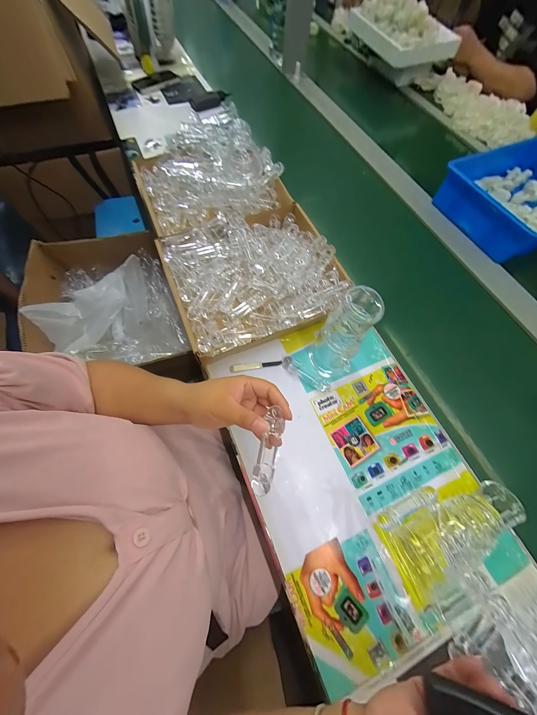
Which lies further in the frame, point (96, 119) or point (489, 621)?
point (96, 119)

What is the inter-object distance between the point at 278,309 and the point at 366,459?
0.947 feet

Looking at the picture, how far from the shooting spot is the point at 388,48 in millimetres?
890

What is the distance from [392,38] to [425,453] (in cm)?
141.6

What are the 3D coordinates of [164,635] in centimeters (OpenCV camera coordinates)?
(-8.3, 22.3, 19.6)

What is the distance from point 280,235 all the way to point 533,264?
753mm

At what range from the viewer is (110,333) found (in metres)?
0.660

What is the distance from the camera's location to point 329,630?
1.030 feet

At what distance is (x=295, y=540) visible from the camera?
0.349 metres

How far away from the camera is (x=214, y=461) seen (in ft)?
1.455

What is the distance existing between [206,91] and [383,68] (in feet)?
2.217

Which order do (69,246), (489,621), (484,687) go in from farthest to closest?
(69,246)
(489,621)
(484,687)

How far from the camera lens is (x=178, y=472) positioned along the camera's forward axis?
0.298 meters

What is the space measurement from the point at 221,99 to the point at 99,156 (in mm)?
473

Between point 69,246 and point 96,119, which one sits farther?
point 96,119

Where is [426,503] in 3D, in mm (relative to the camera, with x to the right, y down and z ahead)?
(219, 203, 340)

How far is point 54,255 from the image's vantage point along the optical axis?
693 mm

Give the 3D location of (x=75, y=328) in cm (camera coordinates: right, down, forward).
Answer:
(-50.1, -7.6, 63.6)

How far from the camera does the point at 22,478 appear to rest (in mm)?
185

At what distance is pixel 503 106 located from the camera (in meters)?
0.837

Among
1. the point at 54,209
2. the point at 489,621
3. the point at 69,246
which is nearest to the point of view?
the point at 489,621

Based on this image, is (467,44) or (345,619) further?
(467,44)

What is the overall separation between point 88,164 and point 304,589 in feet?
4.538
